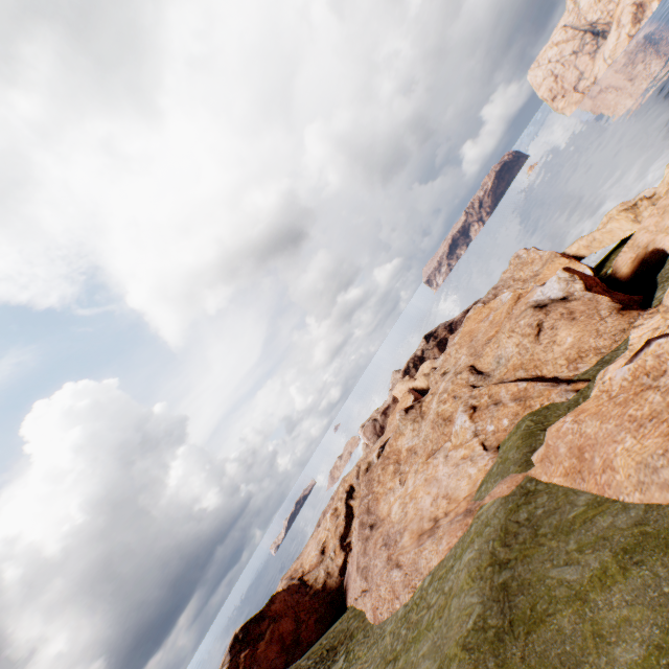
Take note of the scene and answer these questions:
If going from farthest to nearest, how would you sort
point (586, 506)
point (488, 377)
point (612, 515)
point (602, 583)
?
point (488, 377)
point (586, 506)
point (612, 515)
point (602, 583)

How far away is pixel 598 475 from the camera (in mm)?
12477

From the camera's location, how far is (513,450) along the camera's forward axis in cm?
2147

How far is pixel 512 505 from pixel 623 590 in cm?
809

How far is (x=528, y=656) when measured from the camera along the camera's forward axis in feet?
31.0

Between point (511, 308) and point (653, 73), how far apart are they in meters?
90.2

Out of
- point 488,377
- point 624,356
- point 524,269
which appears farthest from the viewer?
point 524,269

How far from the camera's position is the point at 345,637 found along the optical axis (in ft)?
86.9

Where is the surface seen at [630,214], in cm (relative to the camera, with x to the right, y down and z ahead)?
(3732, -1507, 4212)

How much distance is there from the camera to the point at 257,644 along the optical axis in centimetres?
3622

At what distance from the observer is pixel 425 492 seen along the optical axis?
29.0 m

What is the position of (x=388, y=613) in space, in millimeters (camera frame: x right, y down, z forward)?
(3669, 18986, 22797)

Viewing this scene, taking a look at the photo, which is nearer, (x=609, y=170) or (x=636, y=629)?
(x=636, y=629)

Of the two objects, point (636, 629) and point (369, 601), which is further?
point (369, 601)

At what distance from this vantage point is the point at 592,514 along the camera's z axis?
38.7 feet

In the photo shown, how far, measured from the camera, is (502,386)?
28.5 meters

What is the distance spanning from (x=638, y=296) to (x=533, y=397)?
1187 centimetres

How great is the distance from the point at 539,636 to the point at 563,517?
183 inches

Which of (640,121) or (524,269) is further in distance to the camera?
(640,121)

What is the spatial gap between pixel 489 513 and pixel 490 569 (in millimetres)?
4402

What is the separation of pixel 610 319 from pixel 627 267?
13.0 m

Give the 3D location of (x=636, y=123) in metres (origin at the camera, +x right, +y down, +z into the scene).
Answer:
(63.50, -44.35, 70.44)

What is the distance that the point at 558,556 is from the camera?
11.5 metres
